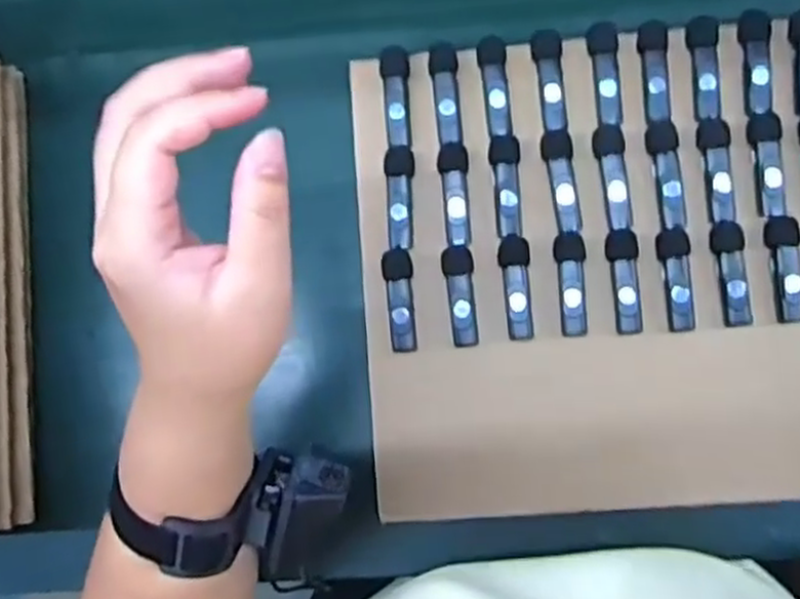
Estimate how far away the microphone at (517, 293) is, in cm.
49.4
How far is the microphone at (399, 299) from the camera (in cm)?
49.8
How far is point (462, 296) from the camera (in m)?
0.492
